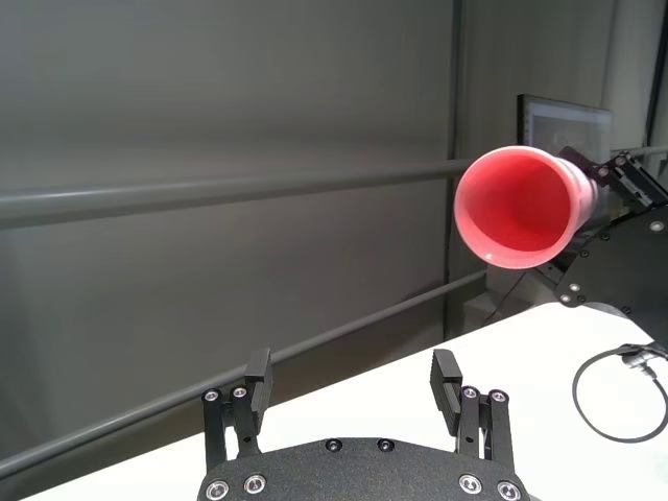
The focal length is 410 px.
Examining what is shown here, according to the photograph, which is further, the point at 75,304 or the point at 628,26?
the point at 628,26

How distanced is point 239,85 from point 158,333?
21.32 inches

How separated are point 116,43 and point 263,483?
814mm

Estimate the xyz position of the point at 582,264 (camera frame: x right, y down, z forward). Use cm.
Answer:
(16.2, 0.9, 26.0)

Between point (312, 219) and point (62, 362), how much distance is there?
603 millimetres

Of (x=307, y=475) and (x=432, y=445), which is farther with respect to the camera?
(x=432, y=445)

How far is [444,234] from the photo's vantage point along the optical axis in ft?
4.67

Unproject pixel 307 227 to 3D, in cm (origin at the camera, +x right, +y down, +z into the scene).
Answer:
(-5.8, -5.7, 103.1)

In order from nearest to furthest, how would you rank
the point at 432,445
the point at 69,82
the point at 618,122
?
1. the point at 432,445
2. the point at 69,82
3. the point at 618,122

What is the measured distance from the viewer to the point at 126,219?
0.75 m

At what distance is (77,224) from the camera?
27.61 inches

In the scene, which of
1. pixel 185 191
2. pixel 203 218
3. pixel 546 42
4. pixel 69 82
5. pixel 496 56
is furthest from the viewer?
pixel 546 42

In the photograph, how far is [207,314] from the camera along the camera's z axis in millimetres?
892

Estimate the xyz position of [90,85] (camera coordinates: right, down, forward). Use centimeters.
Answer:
(-40.8, -28.0, 68.9)

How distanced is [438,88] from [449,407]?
1.30 metres

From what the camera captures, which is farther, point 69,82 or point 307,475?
point 69,82

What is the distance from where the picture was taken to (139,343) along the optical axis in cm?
80.6

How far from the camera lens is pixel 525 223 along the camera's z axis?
0.28 m

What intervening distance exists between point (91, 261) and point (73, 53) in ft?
1.14

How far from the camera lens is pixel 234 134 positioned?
2.857 feet

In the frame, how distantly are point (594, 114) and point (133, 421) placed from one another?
146.0cm

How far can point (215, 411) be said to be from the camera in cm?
13.5

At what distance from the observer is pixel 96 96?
0.70 metres
